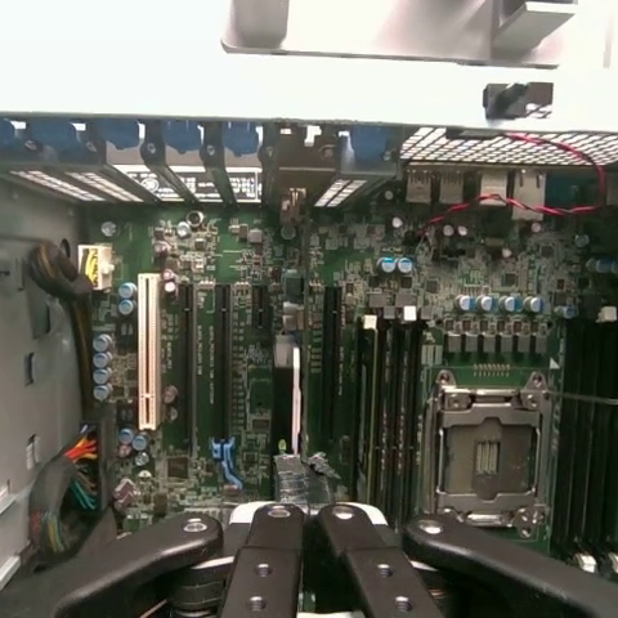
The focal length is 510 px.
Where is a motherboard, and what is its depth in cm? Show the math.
Pixel: (377, 340)
Endpoints: (94, 341), (564, 365)
Size in the image = sqrt((564 - 94)^2 + (365 - 341)^2) = 471 px
Actual size: about 27.3 cm
Distance from the camera = focal length * actual size / size in the image = 510 * 27.3 / 471 = 29.6 cm
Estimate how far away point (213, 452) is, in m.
0.282
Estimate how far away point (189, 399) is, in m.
0.288
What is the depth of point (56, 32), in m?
0.284
